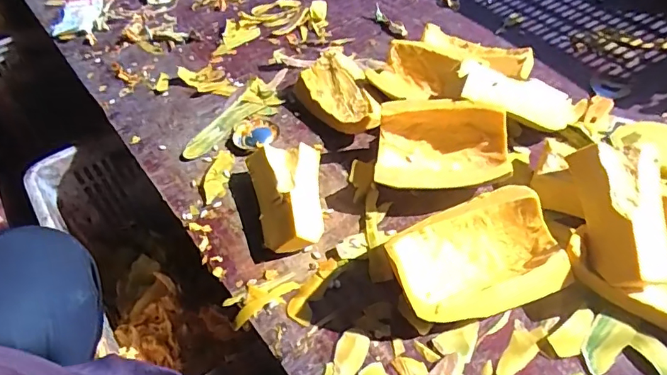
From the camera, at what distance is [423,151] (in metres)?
0.644

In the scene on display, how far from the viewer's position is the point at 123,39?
1002 millimetres

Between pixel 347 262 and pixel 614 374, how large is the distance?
27.6 cm

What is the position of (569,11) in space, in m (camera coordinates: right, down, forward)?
(0.440, -0.329, 0.923)

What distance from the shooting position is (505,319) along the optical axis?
49.5 cm

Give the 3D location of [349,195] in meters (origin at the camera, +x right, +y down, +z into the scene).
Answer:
(0.020, 0.011, 0.632)

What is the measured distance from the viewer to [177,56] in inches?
36.41

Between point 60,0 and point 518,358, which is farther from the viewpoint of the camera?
point 60,0

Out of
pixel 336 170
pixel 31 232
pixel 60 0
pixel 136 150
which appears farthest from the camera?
pixel 60 0

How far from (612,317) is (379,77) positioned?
0.460m

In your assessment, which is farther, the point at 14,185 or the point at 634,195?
the point at 14,185

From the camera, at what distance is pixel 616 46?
2.664 feet

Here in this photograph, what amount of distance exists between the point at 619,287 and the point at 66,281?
21.82 inches

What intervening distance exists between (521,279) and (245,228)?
0.322 m

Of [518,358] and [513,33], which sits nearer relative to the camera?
[518,358]

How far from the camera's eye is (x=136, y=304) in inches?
30.29

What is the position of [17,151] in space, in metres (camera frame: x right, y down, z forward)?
(-0.817, -0.093, 1.280)

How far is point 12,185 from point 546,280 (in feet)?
4.631

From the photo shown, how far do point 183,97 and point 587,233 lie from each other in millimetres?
637

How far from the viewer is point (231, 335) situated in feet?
2.252

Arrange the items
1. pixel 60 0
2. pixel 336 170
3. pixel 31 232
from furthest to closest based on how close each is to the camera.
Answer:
pixel 60 0, pixel 336 170, pixel 31 232

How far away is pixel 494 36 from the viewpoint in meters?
0.873

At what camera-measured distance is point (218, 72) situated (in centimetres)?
84.9
